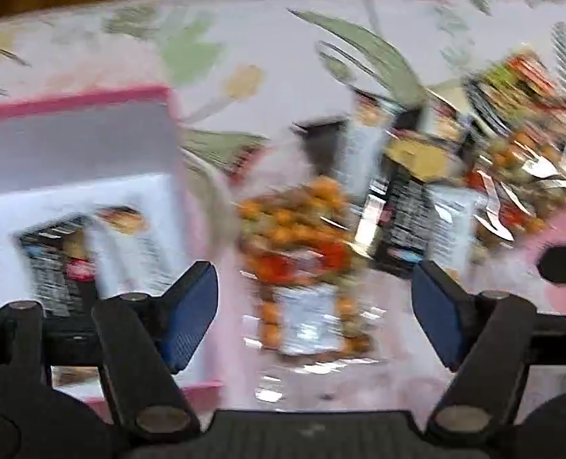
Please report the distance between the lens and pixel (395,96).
Around 47.7cm
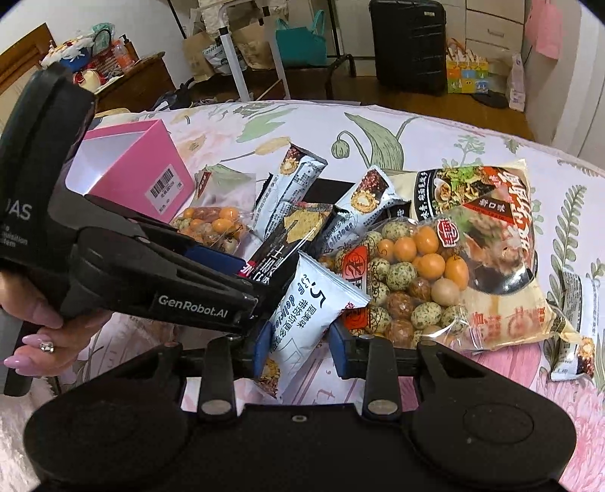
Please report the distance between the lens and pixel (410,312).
Around 15.0cm
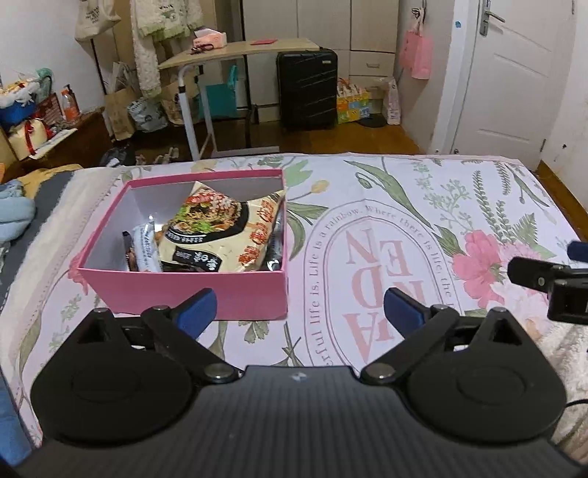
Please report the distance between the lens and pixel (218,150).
Around 147.7cm
